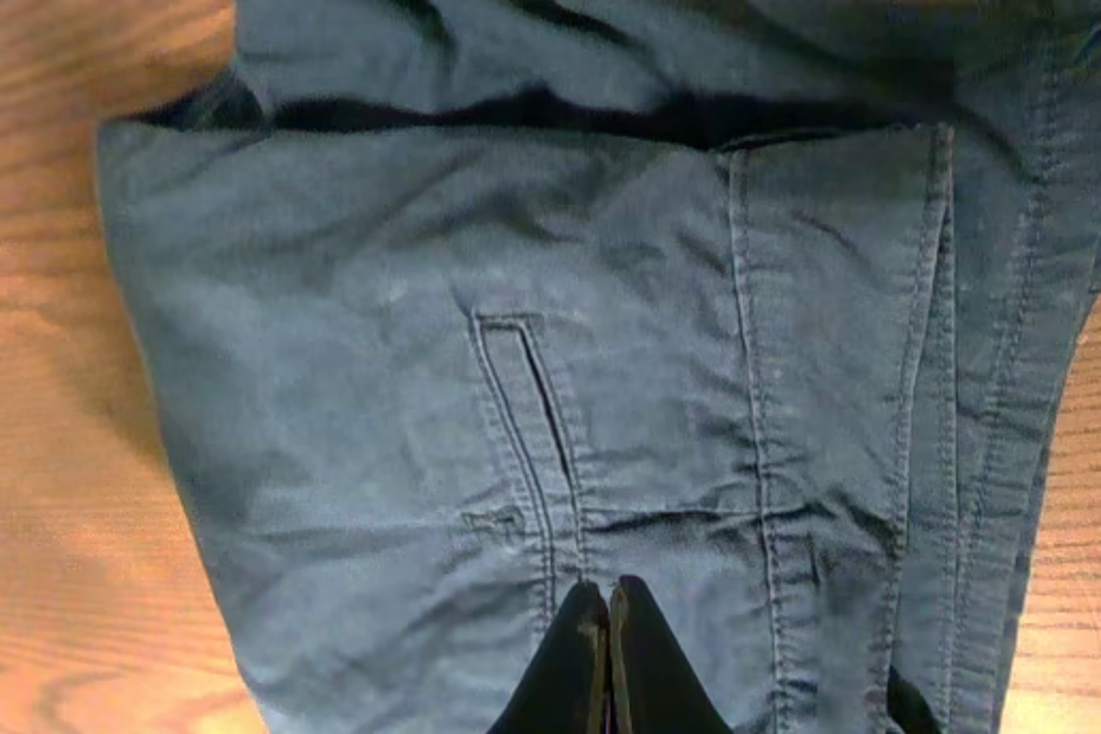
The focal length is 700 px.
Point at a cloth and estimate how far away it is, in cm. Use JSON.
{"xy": [609, 278], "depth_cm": 15.8}
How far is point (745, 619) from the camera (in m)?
0.196
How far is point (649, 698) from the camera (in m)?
0.062
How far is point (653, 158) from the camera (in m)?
0.146
